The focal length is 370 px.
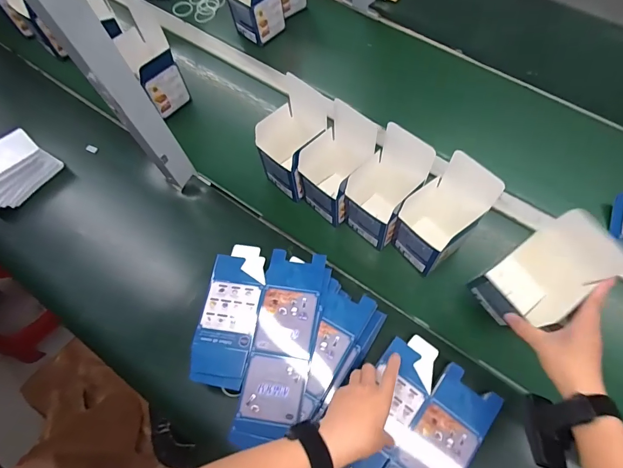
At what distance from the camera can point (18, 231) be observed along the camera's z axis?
65.3 cm

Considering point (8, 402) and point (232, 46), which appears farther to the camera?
point (8, 402)

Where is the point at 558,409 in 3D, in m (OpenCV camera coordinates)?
(0.250, 0.177, 0.348)

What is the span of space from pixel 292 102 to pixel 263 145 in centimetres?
8.3

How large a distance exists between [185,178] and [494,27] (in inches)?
28.89

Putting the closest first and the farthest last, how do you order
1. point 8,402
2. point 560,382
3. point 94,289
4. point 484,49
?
point 560,382
point 94,289
point 484,49
point 8,402

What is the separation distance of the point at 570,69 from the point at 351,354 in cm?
77.8

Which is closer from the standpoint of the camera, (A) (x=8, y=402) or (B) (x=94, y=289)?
(B) (x=94, y=289)

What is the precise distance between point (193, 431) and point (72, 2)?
679 millimetres

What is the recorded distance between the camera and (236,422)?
454mm

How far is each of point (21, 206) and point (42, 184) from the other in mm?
49

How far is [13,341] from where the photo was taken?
120.9 cm

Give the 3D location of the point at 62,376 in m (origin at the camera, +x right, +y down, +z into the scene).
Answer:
(-0.708, 0.410, 1.102)

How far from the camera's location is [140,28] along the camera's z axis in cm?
68.7

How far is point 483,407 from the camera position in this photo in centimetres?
45.9

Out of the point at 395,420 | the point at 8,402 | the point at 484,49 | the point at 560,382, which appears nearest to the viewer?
the point at 560,382

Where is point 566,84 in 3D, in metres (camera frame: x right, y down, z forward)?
(0.564, -0.329, 0.771)

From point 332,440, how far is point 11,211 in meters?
0.647

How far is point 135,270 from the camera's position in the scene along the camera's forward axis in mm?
701

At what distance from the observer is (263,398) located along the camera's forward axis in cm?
46.3

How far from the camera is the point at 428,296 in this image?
62.5cm

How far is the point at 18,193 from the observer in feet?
2.169

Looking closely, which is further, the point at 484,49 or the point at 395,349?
the point at 484,49
